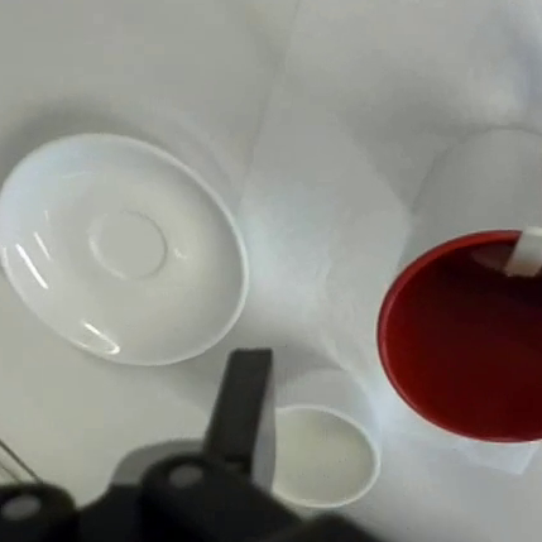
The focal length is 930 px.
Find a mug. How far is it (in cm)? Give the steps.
Location: (505, 308)
Edge pixels: (491, 442), (538, 136)
Size in the image = sqrt((538 - 491)**2 + (442 - 136)**2) = 310 px
True size ~ 12.5 cm
Distance from the camera = focal length * true size / size in the image = 930 * 12.5 / 310 = 37.5 cm
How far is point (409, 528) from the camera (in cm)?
51.5
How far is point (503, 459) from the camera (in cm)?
47.8
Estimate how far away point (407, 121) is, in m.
0.392
